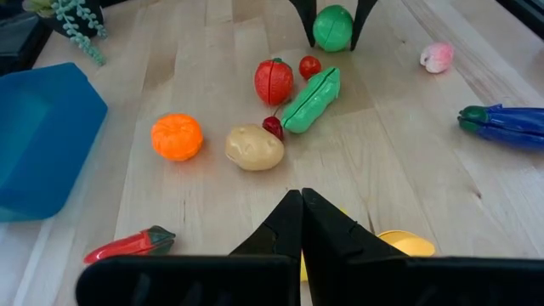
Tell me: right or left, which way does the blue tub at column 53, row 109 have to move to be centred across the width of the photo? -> right
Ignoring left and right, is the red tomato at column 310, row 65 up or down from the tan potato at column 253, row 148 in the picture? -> up
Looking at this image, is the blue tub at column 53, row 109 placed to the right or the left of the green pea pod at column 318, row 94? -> left
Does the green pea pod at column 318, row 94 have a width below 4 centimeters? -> yes
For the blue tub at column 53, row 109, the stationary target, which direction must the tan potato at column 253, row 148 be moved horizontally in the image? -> left
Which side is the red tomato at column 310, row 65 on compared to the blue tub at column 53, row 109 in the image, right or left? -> right
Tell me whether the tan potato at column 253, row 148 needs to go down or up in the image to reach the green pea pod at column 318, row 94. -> up
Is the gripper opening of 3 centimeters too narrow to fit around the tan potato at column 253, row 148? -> yes
